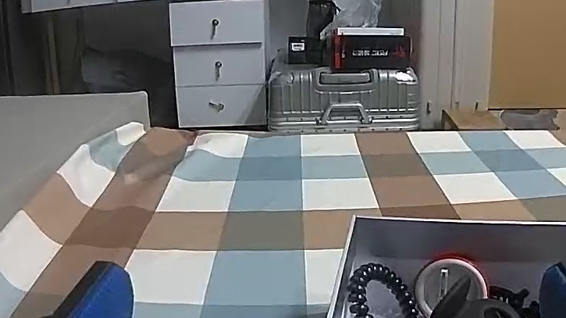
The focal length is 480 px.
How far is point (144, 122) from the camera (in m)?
0.59
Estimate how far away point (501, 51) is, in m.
2.24
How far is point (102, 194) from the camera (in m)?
0.41
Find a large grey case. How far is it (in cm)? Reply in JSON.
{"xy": [310, 99], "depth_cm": 148.5}
